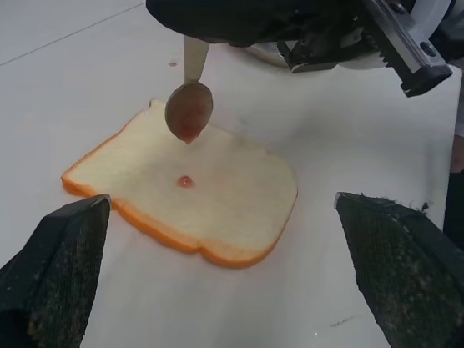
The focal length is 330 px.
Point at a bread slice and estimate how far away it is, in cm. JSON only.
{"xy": [197, 187], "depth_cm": 22.5}
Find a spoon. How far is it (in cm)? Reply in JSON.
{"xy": [189, 106], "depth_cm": 18.3}
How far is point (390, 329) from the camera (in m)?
0.07
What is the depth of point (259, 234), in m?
0.20
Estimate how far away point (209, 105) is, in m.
0.19
